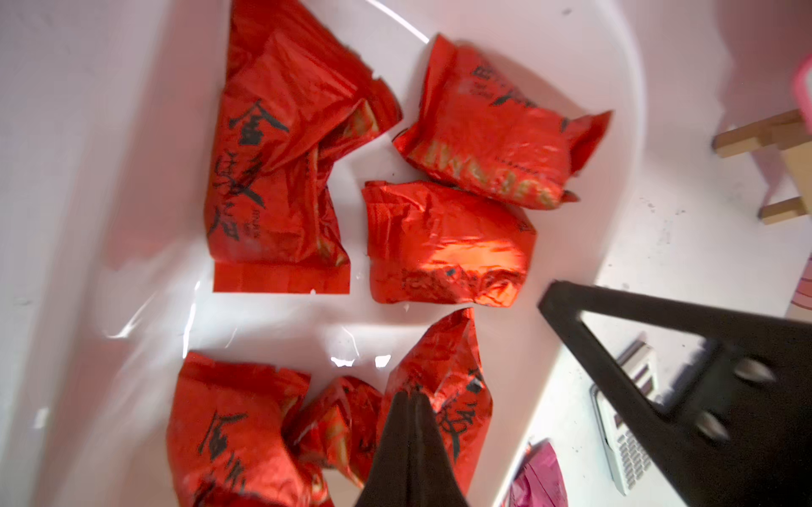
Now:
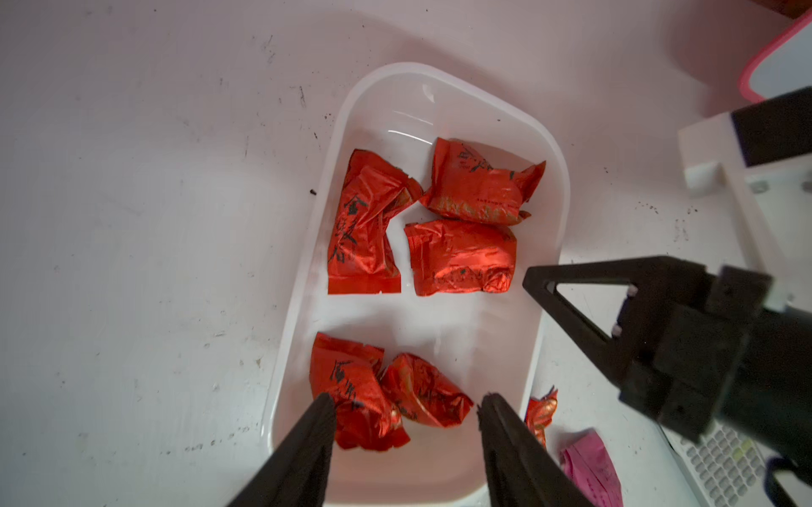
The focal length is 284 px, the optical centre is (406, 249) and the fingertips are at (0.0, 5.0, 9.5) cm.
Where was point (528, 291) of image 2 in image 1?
[546, 317]
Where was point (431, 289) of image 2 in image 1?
[398, 294]
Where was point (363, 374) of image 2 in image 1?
[263, 442]
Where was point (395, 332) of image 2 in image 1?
[330, 347]
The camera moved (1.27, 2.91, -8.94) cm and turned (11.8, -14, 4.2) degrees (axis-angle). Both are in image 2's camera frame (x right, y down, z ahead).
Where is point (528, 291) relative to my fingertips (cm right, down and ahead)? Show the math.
Match in image 1: (546, 317)
Lens distortion: small
Without the rotation = (546, 317) rotated by (-11.8, 14, -4.2) degrees = (672, 386)
Parallax in x = 672 - 528 = 144 px
Pixels from centre = 672 - 406 = 266 px
Depth = (focal length * move right - pixels from centre * move ahead) / parallax = (284 * 1.27 - 266 * (-8.94)) / 144 = (360.68 - (-2378.04)) / 144 = 2738.72 / 144 = 19.0 cm
Right of the camera: about 8.1 cm
Down from the camera: about 2.6 cm
From the fingertips = (right, down, depth) - fingertips = (8.1, 2.6, 19.0) - (0.0, 5.0, 9.5) = (8.1, -2.4, 9.5) cm
Between the fingers? no
